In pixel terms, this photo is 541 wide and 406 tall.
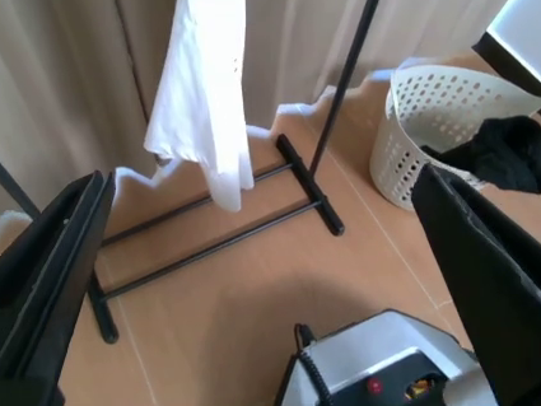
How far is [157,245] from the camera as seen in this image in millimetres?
1267

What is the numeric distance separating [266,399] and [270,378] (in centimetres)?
5.1

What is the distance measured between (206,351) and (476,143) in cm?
93.4

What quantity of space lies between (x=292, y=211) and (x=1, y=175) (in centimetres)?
86.7

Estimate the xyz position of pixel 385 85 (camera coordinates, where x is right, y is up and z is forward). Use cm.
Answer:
(44.5, 46.1, 167.1)

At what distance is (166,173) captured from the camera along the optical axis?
4.565 ft

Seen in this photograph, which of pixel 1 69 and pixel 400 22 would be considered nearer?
pixel 1 69

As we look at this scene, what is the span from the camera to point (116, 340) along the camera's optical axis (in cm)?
111.7

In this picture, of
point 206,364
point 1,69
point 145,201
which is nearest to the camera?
point 1,69

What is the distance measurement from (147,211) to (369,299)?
2.417 ft

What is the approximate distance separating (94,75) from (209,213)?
554 mm

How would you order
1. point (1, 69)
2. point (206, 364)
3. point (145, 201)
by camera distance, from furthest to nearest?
1. point (145, 201)
2. point (206, 364)
3. point (1, 69)

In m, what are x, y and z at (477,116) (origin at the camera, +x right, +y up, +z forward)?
(0.653, 0.275, 1.372)

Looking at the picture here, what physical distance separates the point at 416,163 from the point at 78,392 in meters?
1.086

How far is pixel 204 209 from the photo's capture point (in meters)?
1.341

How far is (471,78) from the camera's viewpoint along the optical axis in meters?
1.298

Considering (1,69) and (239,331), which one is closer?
(1,69)

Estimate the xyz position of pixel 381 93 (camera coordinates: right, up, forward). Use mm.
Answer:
(425, 426, 1652)

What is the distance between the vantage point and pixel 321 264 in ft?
4.227

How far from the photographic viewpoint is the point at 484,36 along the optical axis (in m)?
1.714

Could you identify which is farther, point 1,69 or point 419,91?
point 419,91

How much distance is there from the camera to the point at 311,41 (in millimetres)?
1280

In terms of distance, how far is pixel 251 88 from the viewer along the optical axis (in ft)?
4.350
